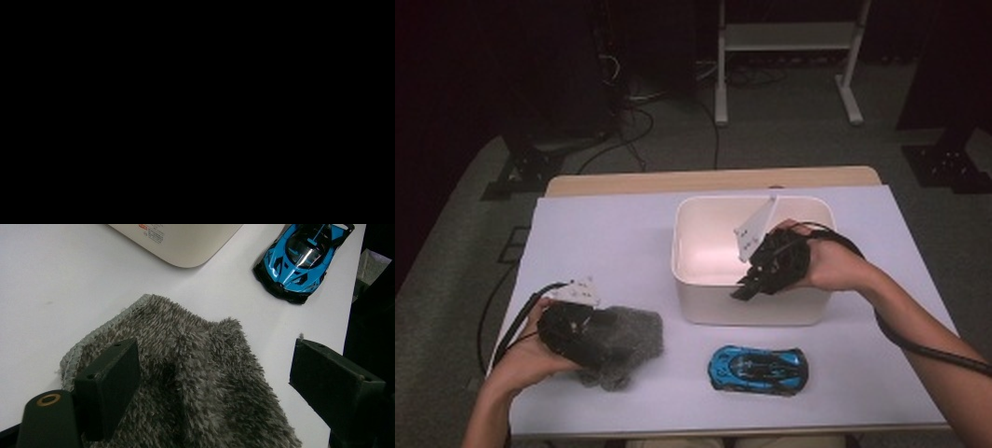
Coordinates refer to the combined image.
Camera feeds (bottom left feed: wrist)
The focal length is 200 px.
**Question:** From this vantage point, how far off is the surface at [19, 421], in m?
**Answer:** That's 0.129 m.

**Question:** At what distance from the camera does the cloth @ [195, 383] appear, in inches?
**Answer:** 3.8 in from the camera.

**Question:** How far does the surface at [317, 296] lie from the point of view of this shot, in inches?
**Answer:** 9.2 in, roughly.

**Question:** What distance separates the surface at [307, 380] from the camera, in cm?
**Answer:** Roughly 8.5 cm from the viewpoint.

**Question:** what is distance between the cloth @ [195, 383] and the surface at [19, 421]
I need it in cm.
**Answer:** It comes to 12.2 cm.

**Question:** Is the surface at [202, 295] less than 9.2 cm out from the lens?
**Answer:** No

